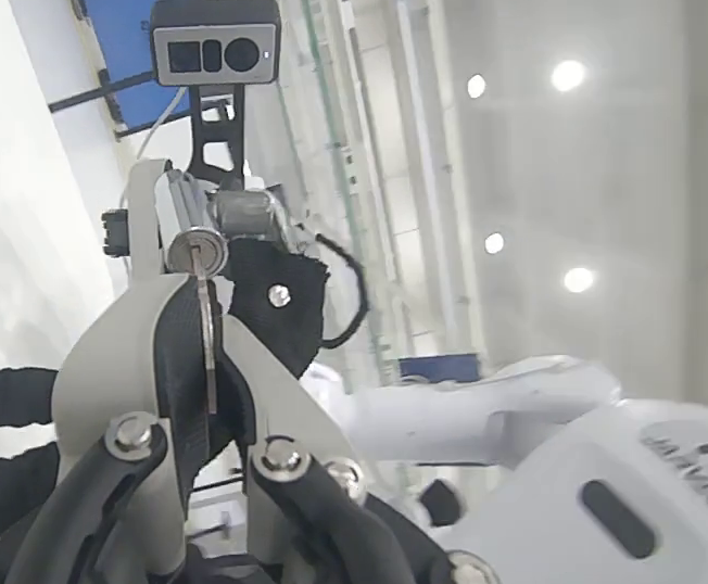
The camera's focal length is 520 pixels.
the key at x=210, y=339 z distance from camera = 11.9 cm.
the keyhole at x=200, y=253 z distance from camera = 15.1 cm.
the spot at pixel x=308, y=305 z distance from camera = 18.4 cm.
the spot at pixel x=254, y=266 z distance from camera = 18.2 cm.
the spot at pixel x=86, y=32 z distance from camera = 427.7 cm.
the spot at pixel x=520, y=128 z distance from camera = 528.2 cm.
